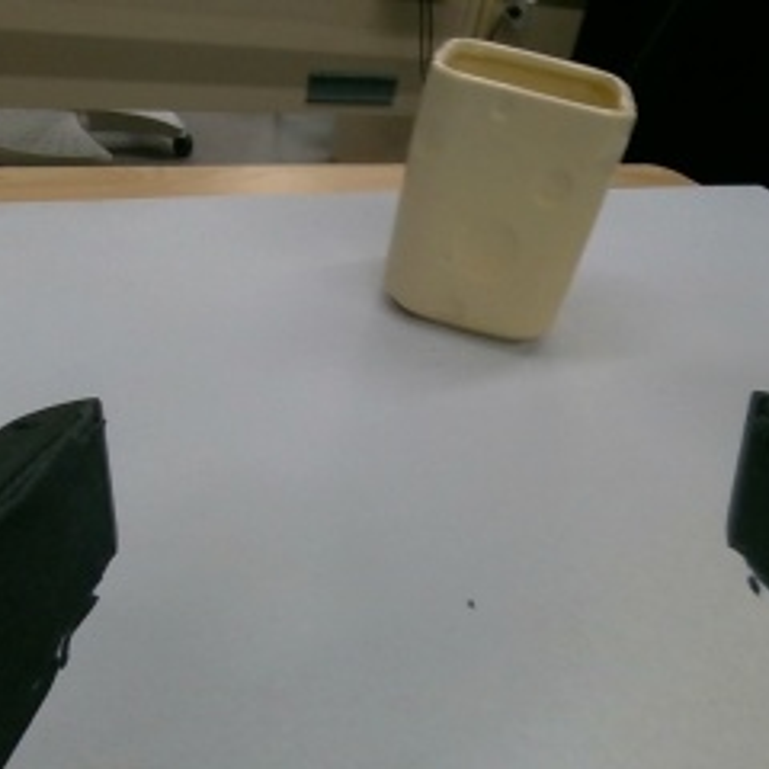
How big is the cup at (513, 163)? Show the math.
Physical size ≈ 12.9 cm
Edges: (470, 327), (542, 54)
Apparent size = sqrt((542 - 470)^2 + (327 - 54)^2) = 282 px
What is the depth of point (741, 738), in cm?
18.4
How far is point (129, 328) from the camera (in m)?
0.286
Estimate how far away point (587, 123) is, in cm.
25.5
